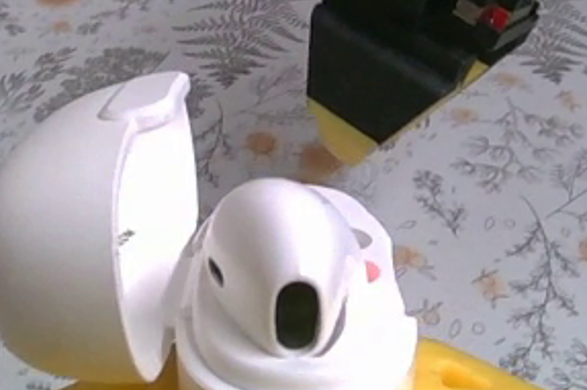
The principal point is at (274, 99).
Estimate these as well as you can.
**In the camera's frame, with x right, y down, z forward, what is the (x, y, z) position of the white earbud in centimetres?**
(0.0, 1.2, 6.1)

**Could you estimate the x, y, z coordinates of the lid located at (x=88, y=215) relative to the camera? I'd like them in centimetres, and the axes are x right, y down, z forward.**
(-1.4, 0.9, 5.9)

